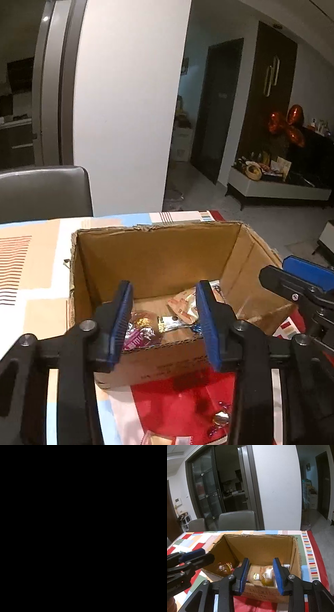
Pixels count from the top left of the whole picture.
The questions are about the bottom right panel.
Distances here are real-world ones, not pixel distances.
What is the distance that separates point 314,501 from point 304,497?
0.622m

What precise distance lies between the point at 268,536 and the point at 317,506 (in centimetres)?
342.9

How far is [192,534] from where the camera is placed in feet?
2.691

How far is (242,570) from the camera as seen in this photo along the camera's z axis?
87 millimetres

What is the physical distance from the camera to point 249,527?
0.656 m

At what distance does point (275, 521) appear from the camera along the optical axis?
1.350 metres

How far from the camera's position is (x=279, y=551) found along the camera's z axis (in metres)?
0.253

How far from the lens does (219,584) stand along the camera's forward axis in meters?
0.063

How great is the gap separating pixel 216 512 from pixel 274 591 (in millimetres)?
1869

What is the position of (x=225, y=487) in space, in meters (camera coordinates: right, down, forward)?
(-1.224, -1.932, 3.691)

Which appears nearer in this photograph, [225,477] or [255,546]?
[255,546]

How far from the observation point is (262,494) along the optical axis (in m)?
1.191

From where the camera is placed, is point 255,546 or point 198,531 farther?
point 198,531

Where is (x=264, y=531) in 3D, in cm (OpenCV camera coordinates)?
(9.0, 2.0, 55.8)

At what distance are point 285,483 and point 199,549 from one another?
3.971 feet

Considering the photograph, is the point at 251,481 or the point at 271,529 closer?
the point at 251,481

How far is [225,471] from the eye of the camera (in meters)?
3.104
